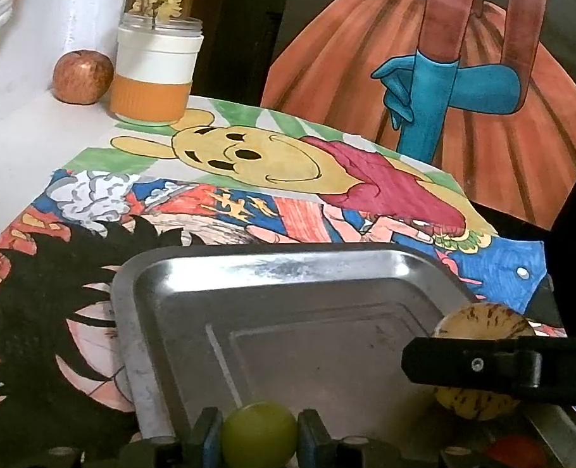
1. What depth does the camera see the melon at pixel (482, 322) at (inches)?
7.3
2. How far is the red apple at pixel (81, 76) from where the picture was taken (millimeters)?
428
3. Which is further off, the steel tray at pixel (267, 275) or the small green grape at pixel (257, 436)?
steel tray
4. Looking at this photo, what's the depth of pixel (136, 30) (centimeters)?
39.0
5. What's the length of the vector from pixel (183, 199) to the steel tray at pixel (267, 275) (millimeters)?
88
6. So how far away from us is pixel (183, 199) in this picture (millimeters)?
300
